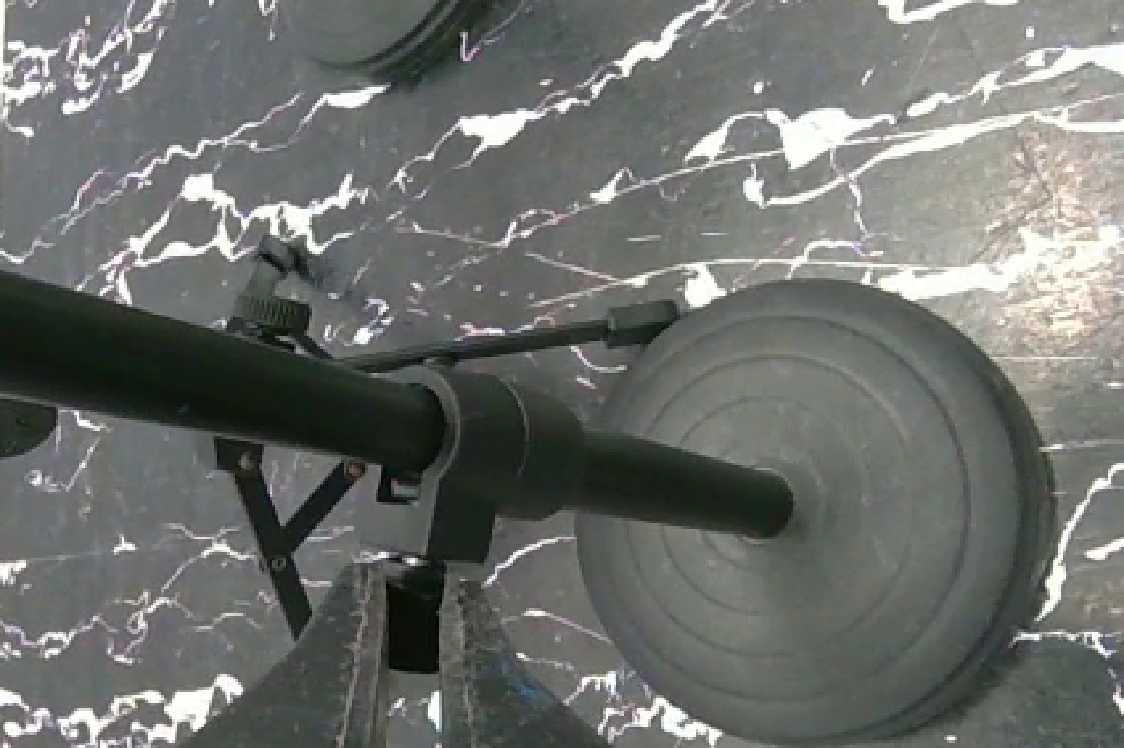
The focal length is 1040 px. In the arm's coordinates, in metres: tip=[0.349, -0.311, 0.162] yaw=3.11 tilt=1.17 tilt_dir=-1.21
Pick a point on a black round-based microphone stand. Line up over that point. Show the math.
Black round-based microphone stand: at (810, 495)
Going straight down, the gripper lands at: (783, 610)
Error right in the picture ≈ 0.008 m
Error up in the picture ≈ 0.027 m
Picture right, in the arm's axes = (cos(yaw), sin(yaw)) = (cos(3.11), sin(3.11)) = (-1.000, 0.032)
Picture up, in the arm's axes = (-sin(yaw), cos(yaw)) = (-0.032, -1.000)
Move = error right × picture right + error up × picture up = 0.008 × (-1.000, 0.032) + 0.027 × (-0.032, -1.000) = (-0.009, -0.027) m
New position = tip + move = (0.349, -0.311) + (-0.009, -0.027) = (0.340, -0.338) m
Distance to move = √((-0.009)² + (-0.027)²) = 0.028 m
Already lined up (within 0.02 m)? 0.028 ≥ 0.02, so no
